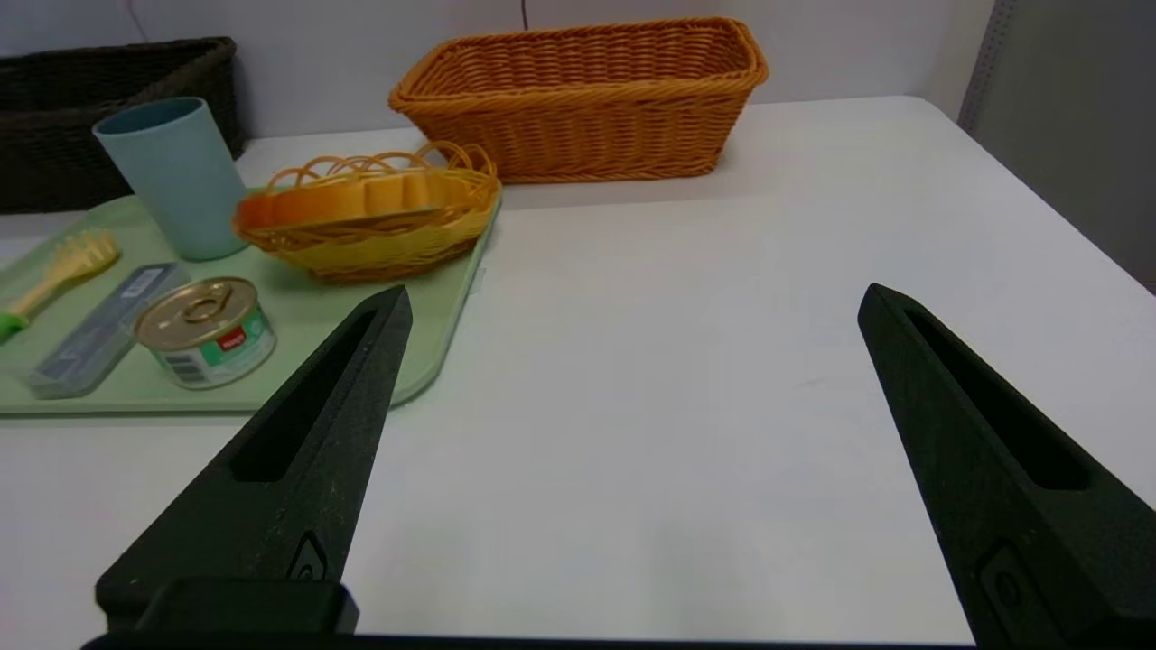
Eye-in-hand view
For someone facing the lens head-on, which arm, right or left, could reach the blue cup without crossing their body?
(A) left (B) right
(B) right
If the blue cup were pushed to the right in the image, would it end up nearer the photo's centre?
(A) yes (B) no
(A) yes
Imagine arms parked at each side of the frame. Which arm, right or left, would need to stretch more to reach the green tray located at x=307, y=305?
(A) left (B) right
(B) right
